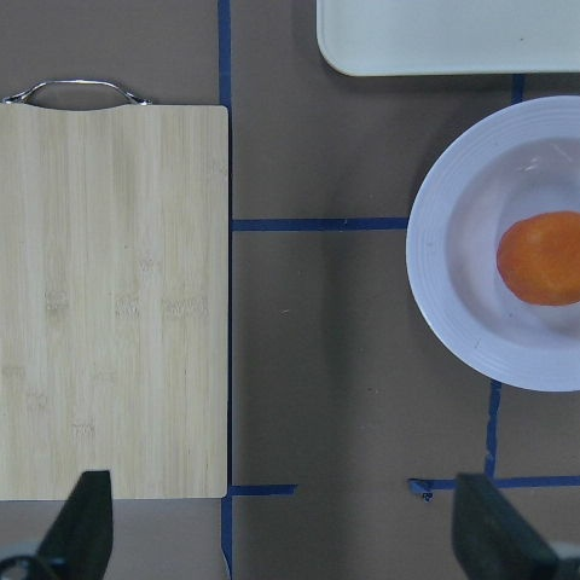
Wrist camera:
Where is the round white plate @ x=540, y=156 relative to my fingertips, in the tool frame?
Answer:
234 mm right / 135 mm up / 302 mm forward.
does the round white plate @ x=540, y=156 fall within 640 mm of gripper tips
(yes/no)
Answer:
Yes.
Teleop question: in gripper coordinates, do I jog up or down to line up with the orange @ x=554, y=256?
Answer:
Up.
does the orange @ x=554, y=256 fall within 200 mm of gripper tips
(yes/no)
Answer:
No.
